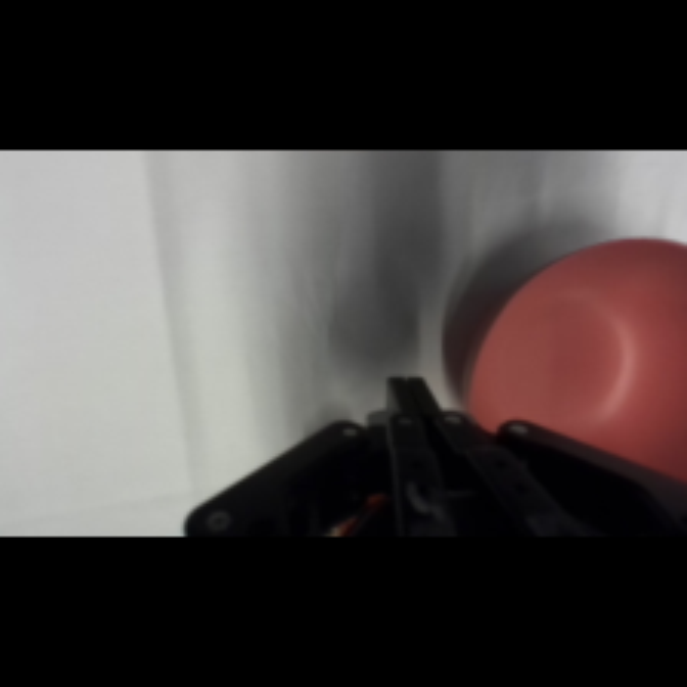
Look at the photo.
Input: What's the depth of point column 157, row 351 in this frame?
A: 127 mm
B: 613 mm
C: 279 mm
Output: C
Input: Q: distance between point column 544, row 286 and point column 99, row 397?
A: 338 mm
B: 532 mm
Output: A
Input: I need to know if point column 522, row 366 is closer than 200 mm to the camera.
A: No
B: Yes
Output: A
